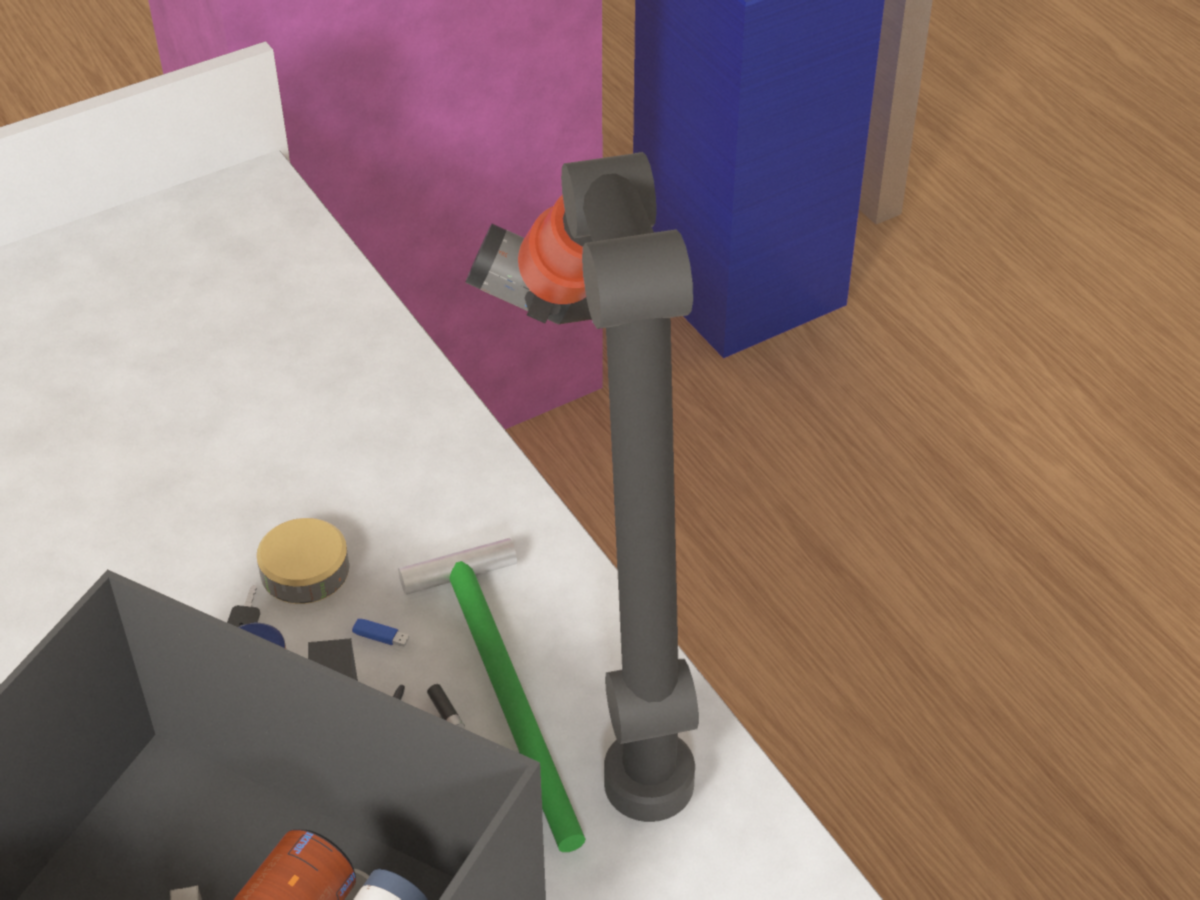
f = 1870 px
In this image, the depth of the battery at (444,705) is roughly 1.67 m.
In this image, the depth of the hammer at (500,669) is roughly 1.68 m.
In this image, the depth of the can at (303,560) is roughly 1.76 m.
In this image, the depth of the point at (225,813) is roughly 1.60 m.
